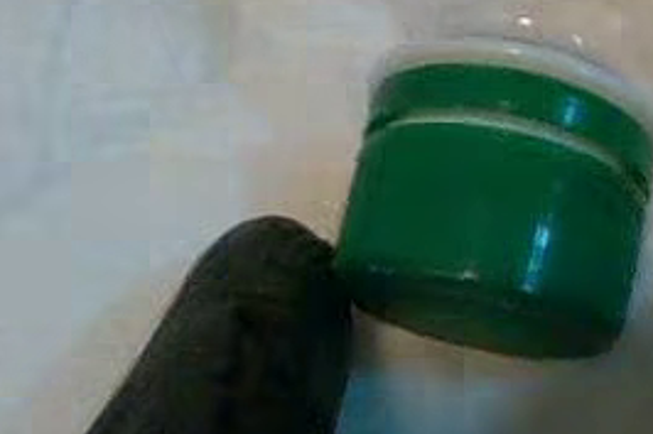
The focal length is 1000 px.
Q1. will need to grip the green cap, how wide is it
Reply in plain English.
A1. About 30 mm across.

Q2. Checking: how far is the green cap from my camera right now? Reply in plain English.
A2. Looks like 92 mm.

